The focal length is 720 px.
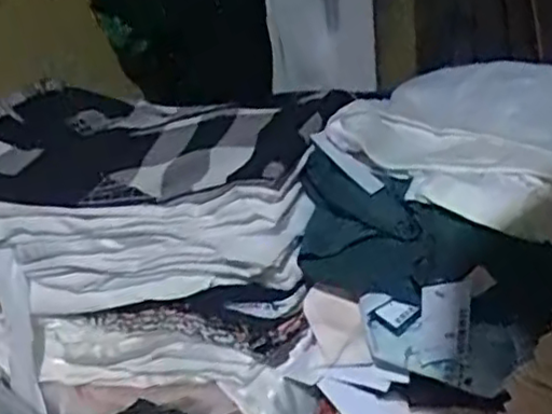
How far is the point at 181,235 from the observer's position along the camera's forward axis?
61.0 centimetres

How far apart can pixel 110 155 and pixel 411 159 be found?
27.4 centimetres

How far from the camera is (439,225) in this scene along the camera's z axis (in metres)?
0.538

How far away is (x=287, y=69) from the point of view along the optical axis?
182.4 centimetres

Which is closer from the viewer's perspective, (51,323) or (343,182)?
(343,182)

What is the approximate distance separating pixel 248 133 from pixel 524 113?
10.44 inches

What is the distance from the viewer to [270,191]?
55.0cm

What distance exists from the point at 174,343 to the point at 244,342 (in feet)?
0.269

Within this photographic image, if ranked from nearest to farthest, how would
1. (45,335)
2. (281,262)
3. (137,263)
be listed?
(281,262) < (137,263) < (45,335)

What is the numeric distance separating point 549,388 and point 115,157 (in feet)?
1.379

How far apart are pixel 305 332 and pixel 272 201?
0.156 metres

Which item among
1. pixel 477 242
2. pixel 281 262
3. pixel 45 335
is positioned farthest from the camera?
pixel 45 335

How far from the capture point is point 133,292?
658 millimetres

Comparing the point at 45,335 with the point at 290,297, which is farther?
the point at 45,335

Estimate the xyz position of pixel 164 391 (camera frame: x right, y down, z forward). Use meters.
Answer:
(-0.104, 0.173, 0.677)

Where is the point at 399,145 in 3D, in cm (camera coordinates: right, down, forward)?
(10.5, -5.3, 60.9)

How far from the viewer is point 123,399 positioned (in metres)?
0.706

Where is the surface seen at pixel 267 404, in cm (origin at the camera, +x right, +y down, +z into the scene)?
(-0.7, 17.1, 62.4)

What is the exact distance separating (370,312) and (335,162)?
0.129 metres

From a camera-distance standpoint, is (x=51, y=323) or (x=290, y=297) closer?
(x=290, y=297)

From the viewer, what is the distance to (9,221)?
670 mm

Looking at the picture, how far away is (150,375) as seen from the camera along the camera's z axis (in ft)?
2.249

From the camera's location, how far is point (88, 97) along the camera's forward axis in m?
0.800
